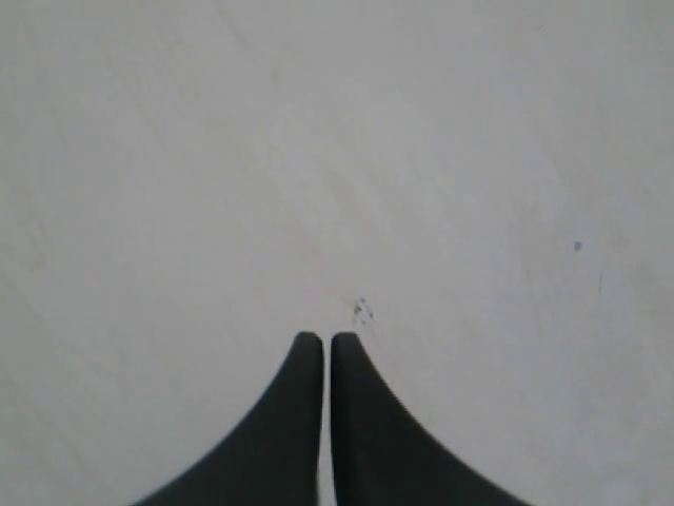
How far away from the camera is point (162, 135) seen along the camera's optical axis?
23.5 centimetres

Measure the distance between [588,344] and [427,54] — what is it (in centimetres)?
17.7

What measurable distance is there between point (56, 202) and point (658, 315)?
31.6 centimetres

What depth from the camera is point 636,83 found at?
0.304 metres

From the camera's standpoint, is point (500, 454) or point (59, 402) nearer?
point (59, 402)

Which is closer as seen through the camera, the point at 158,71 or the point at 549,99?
the point at 158,71

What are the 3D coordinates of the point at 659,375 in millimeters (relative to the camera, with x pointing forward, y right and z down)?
(293, 181, 81)

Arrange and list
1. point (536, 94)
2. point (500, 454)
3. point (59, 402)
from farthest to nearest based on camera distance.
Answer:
point (536, 94), point (500, 454), point (59, 402)

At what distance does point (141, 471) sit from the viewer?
225mm

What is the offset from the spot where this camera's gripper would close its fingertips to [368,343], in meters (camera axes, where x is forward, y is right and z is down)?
(0.133, 0.016, 0.023)

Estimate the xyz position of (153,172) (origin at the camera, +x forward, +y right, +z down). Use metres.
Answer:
(0.234, -0.082, -0.027)

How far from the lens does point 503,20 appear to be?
0.930 ft

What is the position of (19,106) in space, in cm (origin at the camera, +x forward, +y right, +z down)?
(22.1, -13.3, -5.3)

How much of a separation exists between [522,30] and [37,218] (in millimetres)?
259

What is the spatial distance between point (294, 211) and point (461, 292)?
0.315 ft

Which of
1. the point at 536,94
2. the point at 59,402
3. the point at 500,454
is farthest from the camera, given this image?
the point at 536,94

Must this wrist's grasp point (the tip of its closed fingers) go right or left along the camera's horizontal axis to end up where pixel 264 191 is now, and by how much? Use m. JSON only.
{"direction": "left", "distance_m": 0.033}

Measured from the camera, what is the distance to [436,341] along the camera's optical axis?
0.860ft

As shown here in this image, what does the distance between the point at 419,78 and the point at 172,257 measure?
152mm

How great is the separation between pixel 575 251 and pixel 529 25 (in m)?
0.126

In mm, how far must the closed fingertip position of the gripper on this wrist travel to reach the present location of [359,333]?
134

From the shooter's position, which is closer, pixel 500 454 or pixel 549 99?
pixel 500 454

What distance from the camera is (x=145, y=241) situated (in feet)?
0.760

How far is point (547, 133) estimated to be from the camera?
0.939ft

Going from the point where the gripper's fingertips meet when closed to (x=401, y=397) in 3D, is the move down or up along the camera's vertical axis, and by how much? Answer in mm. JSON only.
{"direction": "down", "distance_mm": 50}

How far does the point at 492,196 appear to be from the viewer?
27.5 cm

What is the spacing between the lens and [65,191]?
224 millimetres
